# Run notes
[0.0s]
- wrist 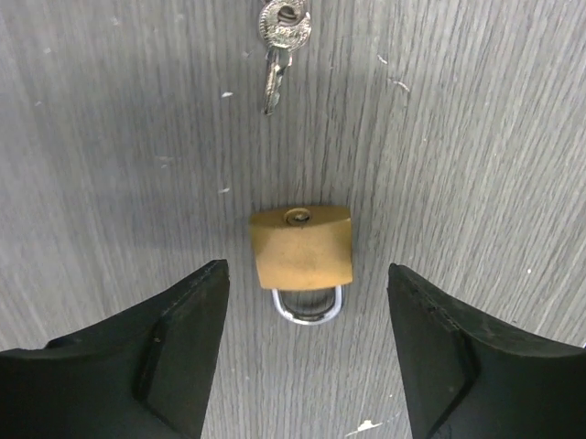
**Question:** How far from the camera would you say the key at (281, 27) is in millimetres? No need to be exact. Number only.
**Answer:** 116

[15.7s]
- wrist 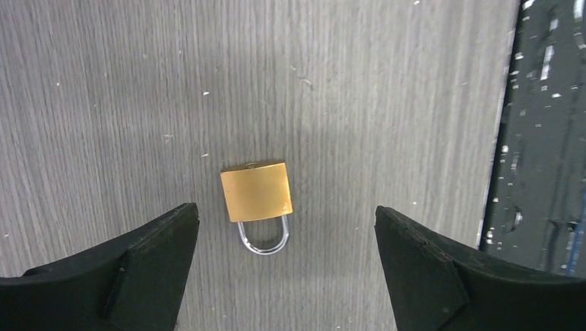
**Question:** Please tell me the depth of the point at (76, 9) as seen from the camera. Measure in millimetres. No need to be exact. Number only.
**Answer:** 168

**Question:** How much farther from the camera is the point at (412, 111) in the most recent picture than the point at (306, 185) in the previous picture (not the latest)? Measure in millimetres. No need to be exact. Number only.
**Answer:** 48

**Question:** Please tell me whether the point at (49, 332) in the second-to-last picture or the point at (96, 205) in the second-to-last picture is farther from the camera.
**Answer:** point at (49, 332) in the second-to-last picture

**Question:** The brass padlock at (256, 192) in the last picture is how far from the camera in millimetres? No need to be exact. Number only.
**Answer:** 182

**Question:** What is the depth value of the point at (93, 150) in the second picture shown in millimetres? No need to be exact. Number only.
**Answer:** 184

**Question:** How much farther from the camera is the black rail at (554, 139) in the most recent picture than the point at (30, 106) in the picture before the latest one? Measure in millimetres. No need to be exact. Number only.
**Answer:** 69

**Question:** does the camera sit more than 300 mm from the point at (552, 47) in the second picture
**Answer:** no

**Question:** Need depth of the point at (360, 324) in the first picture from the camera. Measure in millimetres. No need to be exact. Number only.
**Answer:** 181

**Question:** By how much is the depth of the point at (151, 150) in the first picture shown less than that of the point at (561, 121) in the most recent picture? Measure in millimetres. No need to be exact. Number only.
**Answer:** 60

